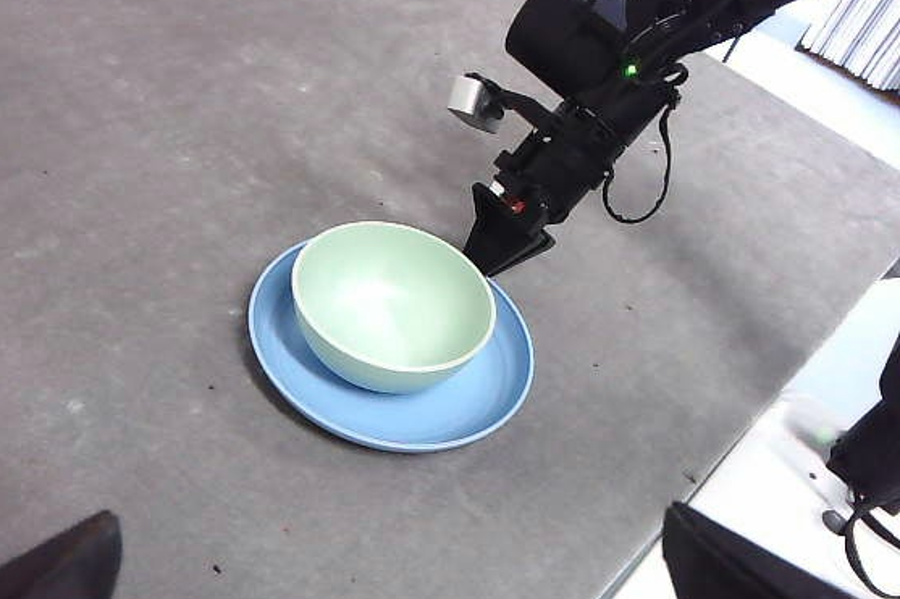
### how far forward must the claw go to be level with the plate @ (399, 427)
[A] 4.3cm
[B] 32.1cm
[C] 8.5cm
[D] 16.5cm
B

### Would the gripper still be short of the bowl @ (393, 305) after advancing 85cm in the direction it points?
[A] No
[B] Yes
A

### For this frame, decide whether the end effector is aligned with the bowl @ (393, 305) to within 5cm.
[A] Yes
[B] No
B

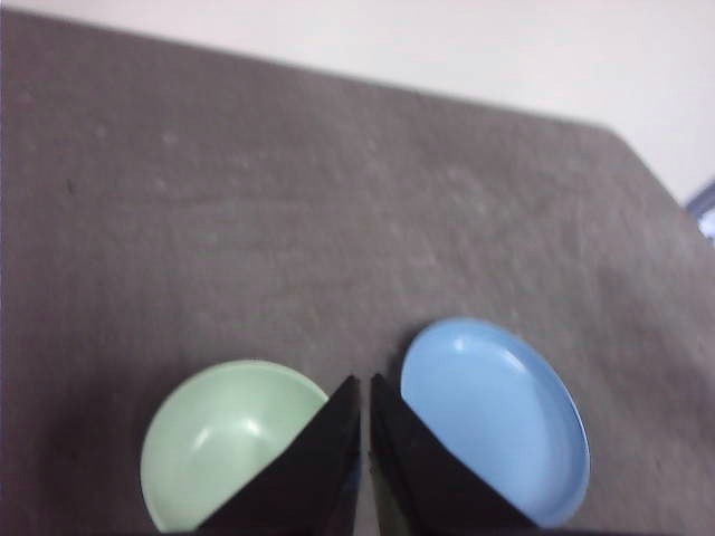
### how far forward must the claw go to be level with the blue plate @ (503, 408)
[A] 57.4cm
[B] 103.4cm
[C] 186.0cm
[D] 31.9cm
D

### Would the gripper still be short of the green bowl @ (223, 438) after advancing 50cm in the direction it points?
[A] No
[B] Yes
A

